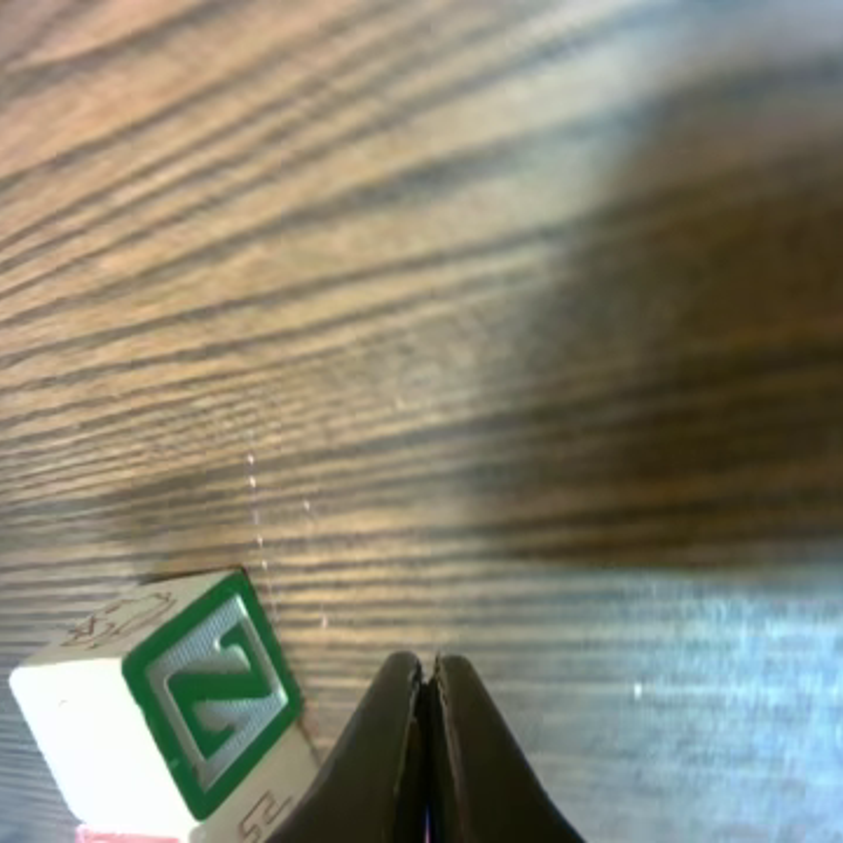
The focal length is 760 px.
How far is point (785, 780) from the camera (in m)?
0.104
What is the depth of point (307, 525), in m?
0.127
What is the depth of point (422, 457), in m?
0.113
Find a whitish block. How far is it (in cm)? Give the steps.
Position in the image: (158, 698)
Opposite edges: (59, 782), (286, 671)
Apparent size = √((286 - 59)² + (782 - 671)²) = 253 px
Real size ≈ 4.1 cm
Distance = focal length · real size / apparent size = 760 · 4.1 / 253 = 12.3 cm
